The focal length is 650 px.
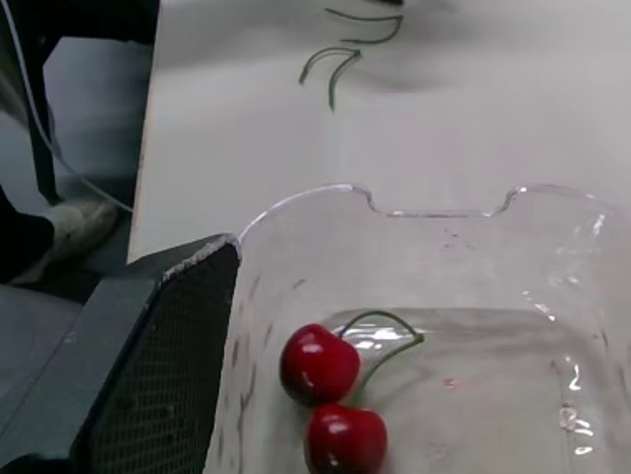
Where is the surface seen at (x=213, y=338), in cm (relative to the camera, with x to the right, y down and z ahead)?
(-1.3, 1.3, 9.1)

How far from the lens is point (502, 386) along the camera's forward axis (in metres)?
0.271

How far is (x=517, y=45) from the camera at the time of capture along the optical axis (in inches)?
15.10

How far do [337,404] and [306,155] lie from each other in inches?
5.84

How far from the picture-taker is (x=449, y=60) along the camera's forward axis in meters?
0.384

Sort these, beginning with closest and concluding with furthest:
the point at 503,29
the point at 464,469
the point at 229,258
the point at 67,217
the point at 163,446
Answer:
the point at 163,446, the point at 229,258, the point at 464,469, the point at 503,29, the point at 67,217

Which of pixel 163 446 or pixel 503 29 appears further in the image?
pixel 503 29

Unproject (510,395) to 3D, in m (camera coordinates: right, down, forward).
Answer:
(0.082, 0.066, 0.269)

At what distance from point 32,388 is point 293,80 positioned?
1.131 ft

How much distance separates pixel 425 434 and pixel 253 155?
177 mm

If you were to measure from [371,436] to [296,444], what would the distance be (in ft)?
0.132

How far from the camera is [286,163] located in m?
0.356

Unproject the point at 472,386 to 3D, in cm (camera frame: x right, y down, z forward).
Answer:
(6.6, 6.3, 27.3)

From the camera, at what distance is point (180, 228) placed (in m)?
0.345

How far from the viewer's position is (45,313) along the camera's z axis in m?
0.421

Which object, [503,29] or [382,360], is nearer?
[382,360]

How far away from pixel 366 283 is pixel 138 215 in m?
0.130

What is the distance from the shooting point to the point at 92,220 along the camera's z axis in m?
1.153

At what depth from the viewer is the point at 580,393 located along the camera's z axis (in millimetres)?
264

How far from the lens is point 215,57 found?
41.4 cm

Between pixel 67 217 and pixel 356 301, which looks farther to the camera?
pixel 67 217

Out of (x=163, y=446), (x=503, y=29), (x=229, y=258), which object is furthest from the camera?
(x=503, y=29)

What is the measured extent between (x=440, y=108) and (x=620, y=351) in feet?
0.547
